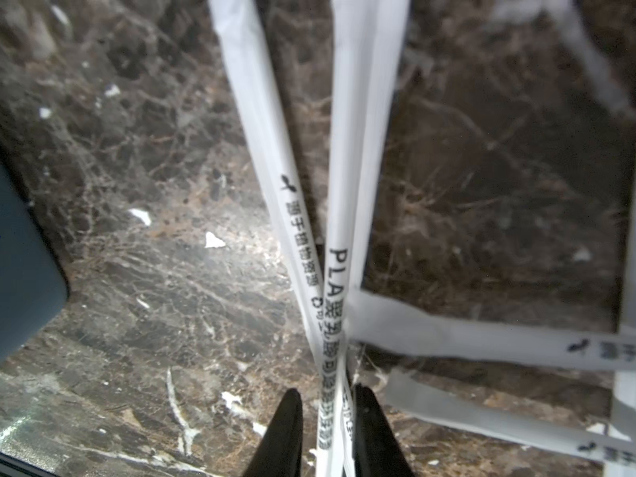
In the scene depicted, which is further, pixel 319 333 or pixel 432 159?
pixel 319 333

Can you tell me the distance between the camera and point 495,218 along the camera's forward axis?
7.2cm

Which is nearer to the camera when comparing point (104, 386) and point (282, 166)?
point (282, 166)

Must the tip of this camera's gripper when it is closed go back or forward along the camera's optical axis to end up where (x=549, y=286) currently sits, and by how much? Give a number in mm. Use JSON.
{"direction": "back", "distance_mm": 19}

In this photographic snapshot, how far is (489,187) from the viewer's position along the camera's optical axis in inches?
2.72

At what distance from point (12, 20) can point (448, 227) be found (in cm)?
13.7

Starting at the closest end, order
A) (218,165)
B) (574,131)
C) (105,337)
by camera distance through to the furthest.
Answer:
(574,131) → (218,165) → (105,337)

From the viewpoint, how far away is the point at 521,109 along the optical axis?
2.42 inches

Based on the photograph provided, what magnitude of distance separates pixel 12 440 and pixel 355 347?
1.006 feet

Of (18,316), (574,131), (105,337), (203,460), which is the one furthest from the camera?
(203,460)

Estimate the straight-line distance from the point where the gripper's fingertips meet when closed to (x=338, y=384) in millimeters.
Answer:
8

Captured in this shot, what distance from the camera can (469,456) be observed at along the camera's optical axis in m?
0.110

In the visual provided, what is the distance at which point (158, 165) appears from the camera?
0.089 m

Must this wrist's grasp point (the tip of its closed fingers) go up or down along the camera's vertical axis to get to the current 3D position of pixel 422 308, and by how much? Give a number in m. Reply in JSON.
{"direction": "up", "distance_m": 0.031}

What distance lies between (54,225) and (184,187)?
0.216 ft

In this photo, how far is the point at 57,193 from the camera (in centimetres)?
10.4

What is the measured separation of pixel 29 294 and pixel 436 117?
0.516ft

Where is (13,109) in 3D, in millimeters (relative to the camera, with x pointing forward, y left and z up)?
(93, 102, 40)

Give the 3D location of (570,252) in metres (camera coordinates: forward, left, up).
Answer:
(0.071, -0.069, -0.004)

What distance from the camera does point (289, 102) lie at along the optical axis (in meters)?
0.073

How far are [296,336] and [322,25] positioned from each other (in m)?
0.093

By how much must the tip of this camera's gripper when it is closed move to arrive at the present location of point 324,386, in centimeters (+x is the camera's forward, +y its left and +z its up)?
(0.5, 0.1, 0.1)

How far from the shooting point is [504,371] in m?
0.090

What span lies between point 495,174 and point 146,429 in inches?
8.49

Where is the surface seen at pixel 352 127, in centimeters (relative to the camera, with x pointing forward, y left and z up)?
(6.9, -0.9, 2.7)

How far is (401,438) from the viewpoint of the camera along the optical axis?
4.52 inches
